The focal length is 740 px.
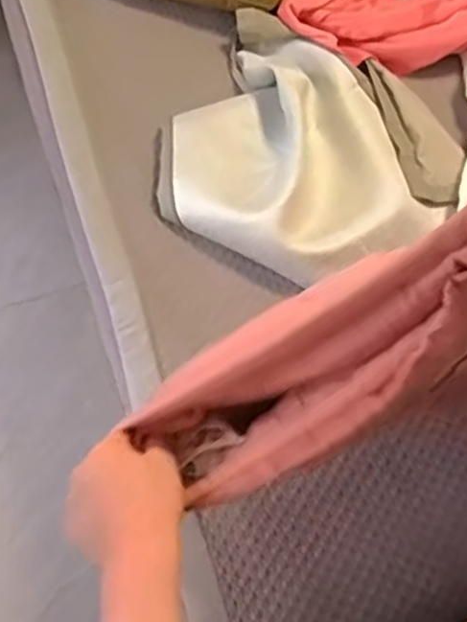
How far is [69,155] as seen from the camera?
1090mm

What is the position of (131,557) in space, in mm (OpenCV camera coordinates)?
(-68, 162, 519)

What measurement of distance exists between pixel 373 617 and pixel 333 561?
0.072 metres

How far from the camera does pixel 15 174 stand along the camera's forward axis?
1.613 metres

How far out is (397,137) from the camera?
44.10 inches

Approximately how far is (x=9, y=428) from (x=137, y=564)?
0.993 metres

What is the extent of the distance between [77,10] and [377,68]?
50.7 cm

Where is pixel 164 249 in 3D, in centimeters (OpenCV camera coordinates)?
(-9.7, -8.7, 103.9)

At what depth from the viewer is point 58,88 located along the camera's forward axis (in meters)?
1.133

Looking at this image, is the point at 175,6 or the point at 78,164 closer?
the point at 78,164

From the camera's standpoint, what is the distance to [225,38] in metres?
1.190

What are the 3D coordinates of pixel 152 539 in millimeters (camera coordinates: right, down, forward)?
(-55, 152, 527)

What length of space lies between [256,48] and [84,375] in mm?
735

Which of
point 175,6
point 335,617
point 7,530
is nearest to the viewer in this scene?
point 335,617

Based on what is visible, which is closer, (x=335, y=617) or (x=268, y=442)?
(x=268, y=442)

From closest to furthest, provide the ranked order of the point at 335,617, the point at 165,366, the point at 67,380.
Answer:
the point at 335,617 → the point at 165,366 → the point at 67,380

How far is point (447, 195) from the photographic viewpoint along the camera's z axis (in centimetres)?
108.1

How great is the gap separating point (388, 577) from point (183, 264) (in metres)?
0.465

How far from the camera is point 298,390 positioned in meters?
0.564

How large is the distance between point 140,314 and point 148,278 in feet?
0.171

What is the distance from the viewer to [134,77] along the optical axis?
115.5 centimetres

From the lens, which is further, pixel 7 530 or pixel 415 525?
pixel 7 530

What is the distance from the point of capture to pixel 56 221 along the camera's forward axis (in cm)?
163.2
